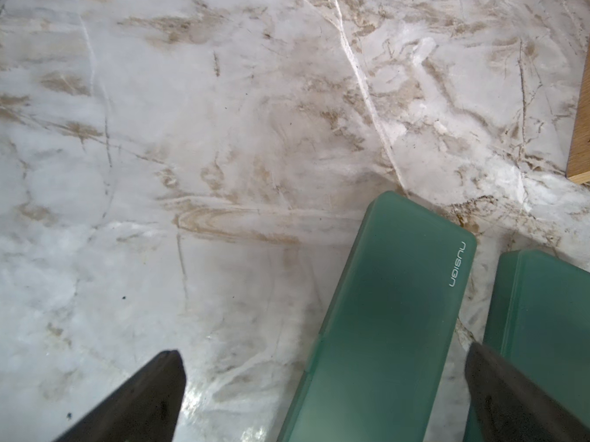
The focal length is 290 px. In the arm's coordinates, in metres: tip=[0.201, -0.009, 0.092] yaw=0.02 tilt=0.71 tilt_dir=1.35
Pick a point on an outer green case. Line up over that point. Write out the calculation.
Outer green case: pixel (363, 398)
Going straight down, the gripper lands at: (296, 317)
Gap right in the image ≈ 0.032 m
Gap up in the image ≈ -0.034 m
Image right, in the arm's axes = (cos(yaw), sin(yaw)) = (cos(0.02), sin(0.02)) = (1.000, 0.020)
Image up, in the arm's axes = (-sin(yaw), cos(yaw)) = (-0.020, 1.000)
Move = gap right × image right + gap up × image up = 0.032 × (1.000, 0.020) + (-0.034) × (-0.020, 1.000) = (0.033, -0.033) m
Goal = tip + move = (0.201, -0.009) + (0.033, -0.033) = (0.234, -0.042) m
Length of the move = √(0.033² + (-0.033)²) = 0.047 m
Lined up before moving (within 0.02 m)? 0.047 ≥ 0.02, so no
